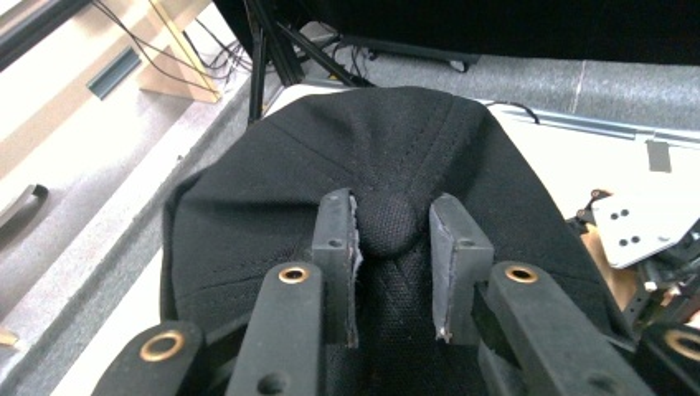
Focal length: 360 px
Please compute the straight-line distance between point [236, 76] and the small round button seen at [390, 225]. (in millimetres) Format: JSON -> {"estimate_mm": 1823}
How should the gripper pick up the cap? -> Close the jaws gently on the fabric at the top and lift slowly so it doesn't slip.
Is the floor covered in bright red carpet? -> No, the carpet is grey.
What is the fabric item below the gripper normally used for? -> It's worn on the head, often to shade the face from the sun.
